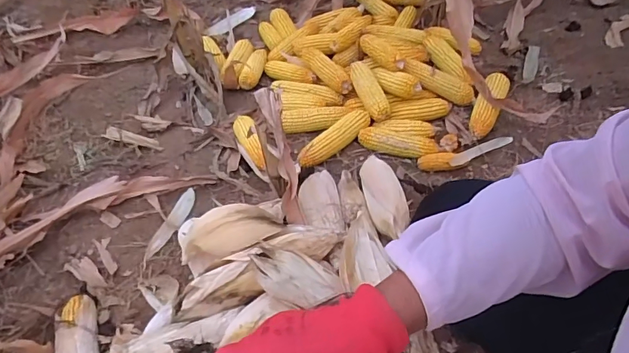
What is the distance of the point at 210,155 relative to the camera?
44.49 inches

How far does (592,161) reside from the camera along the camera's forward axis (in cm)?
35.2

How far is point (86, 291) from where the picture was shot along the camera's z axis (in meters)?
0.866

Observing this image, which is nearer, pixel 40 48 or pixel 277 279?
pixel 277 279

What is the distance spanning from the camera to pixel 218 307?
0.689 meters

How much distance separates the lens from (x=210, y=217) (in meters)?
0.765

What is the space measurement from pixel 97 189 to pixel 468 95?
90.6 cm

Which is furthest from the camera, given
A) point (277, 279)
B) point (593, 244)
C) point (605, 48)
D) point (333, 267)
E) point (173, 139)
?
point (605, 48)

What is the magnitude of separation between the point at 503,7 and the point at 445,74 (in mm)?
496

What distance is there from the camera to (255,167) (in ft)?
3.383

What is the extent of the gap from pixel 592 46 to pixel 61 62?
1610 mm

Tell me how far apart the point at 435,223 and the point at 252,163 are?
67.6cm

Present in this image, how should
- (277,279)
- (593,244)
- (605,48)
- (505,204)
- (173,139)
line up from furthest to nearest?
(605,48) > (173,139) > (277,279) > (505,204) > (593,244)

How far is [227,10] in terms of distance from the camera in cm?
163.6

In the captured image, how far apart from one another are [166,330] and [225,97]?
0.738 meters

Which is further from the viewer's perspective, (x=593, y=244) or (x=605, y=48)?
(x=605, y=48)

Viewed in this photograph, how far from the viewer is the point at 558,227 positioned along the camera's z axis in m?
0.366

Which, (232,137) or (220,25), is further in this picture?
(220,25)

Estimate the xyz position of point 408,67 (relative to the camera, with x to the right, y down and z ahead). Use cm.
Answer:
(23.7, -27.5, 112.8)

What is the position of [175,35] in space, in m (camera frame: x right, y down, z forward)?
(-0.390, -0.395, 1.249)

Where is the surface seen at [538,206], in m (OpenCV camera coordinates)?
(0.190, 0.025, 0.379)

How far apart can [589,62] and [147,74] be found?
1.314 meters

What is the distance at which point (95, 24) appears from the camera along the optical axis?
1592 mm
